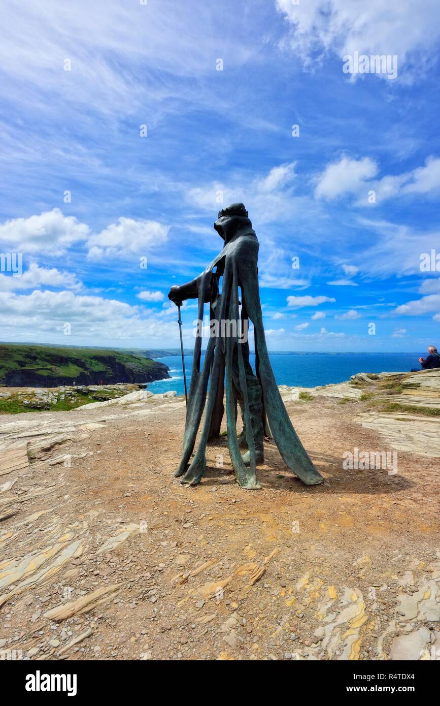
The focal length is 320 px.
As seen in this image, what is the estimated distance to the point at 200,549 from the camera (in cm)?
449

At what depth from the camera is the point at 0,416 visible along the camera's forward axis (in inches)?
547

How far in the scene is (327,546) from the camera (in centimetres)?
444

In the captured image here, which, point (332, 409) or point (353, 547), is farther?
point (332, 409)

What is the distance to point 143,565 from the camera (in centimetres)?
422

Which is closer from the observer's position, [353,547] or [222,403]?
[353,547]

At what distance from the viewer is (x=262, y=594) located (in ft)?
12.2

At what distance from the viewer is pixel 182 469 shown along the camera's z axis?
6.87 metres

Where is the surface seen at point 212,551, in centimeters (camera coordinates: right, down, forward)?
(-10, 277, 445)

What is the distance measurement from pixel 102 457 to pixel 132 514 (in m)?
3.13

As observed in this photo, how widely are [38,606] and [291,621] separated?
282 cm

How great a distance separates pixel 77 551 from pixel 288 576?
292 centimetres

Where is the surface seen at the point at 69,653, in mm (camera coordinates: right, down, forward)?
(-1436, 2875, 3043)

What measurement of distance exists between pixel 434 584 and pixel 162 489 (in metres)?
4.46

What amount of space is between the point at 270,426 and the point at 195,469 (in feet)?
5.94

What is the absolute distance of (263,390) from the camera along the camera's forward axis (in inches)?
275

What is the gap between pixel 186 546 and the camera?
4566 mm

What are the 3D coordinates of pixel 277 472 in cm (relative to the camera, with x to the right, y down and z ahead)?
(130, 269, 720)

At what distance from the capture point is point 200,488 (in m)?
6.32

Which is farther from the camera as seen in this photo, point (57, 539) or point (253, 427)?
point (253, 427)
